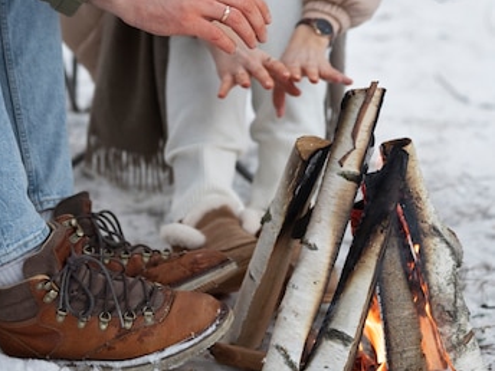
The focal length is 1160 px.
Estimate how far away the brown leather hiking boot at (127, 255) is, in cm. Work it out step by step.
Endpoints: (54, 209), (221, 285)
Actual size ≈ 38.4 cm
Size in the image = √((221 - 54)² + (285 - 209)²) = 183 px
Depth = focal length · actual size / size in the image = 1160 · 38.4 / 183 = 243.4 cm
